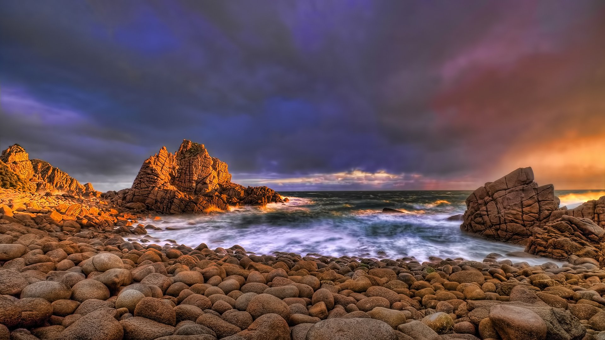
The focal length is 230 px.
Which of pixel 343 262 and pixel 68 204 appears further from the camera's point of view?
pixel 68 204

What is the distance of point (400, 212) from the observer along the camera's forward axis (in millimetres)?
26422

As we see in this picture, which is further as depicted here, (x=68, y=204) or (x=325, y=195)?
(x=325, y=195)

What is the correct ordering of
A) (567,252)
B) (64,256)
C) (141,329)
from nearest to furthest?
(141,329) < (64,256) < (567,252)

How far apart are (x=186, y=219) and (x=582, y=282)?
2044 centimetres

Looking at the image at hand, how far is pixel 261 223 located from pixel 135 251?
520 inches

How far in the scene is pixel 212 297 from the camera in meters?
3.47

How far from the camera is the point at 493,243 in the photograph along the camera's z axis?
1157 cm

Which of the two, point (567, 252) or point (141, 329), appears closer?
point (141, 329)

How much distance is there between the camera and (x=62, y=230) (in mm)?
9172

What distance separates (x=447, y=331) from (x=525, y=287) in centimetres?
230

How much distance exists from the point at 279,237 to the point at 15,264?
10.4 m

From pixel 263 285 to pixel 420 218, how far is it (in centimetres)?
2005

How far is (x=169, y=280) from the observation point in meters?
4.04

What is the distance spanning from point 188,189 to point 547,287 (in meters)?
28.7

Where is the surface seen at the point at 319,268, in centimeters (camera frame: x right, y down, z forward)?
(51, 285, 668)

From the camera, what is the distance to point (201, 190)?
27.2m

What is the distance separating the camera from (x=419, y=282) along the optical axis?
4992 millimetres

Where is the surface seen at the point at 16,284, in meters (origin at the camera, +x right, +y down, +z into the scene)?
(-3.88, 1.56, 3.13)

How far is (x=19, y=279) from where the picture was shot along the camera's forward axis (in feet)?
10.6

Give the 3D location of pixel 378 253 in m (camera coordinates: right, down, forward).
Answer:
(3.26, 3.60, 9.88)

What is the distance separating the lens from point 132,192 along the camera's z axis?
2117 cm

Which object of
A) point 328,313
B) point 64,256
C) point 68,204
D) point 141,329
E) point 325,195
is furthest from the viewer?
point 325,195
